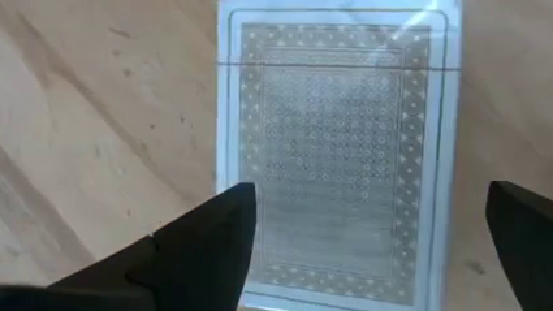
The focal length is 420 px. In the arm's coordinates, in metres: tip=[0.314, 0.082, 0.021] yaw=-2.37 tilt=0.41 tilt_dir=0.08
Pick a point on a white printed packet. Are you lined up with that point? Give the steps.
White printed packet: pixel (338, 155)
Spot straight below the gripper: (373, 193)
Error right in the image ~ -0.009 m
Error up in the image ~ 0.010 m
Image right, in the arm's axes = (cos(yaw), sin(yaw)) = (cos(-2.37), sin(-2.37)) = (-0.717, -0.697)
Image up, in the arm's axes = (-sin(yaw), cos(yaw)) = (0.697, -0.717)
Move = error right * image right + error up * image up = -0.009 * (-0.717, -0.697) + 0.010 * (0.697, -0.717) = (0.013, -0.001) m
Target = tip + move = (0.314, 0.082) + (0.013, -0.001) = (0.327, 0.081) m
Length of the move = sqrt(0.013**2 + (-0.001)**2) = 0.013 m
Lined up (within 0.02 m)? 0.013 < 0.02, so yes
